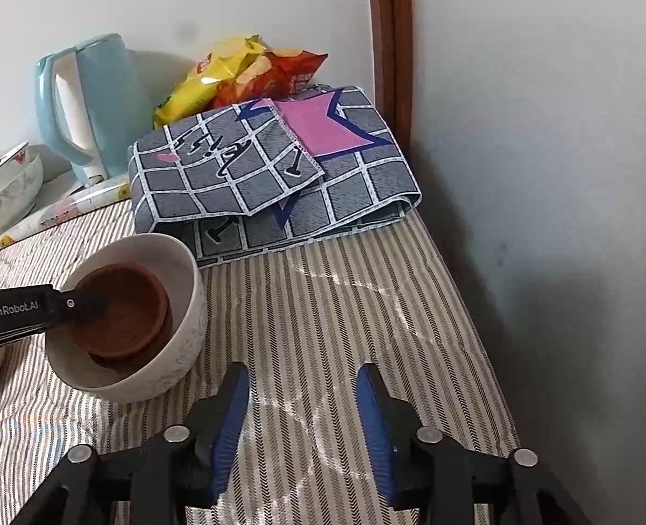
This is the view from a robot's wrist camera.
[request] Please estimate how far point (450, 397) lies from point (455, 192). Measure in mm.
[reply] 324 mm.
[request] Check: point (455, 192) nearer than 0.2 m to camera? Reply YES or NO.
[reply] NO.
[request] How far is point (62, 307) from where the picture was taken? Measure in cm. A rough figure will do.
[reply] 15 cm.
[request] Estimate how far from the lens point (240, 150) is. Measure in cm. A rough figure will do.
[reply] 31 cm.
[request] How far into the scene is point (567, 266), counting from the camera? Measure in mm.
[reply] 240 mm.
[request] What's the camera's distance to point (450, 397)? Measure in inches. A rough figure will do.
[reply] 7 in.
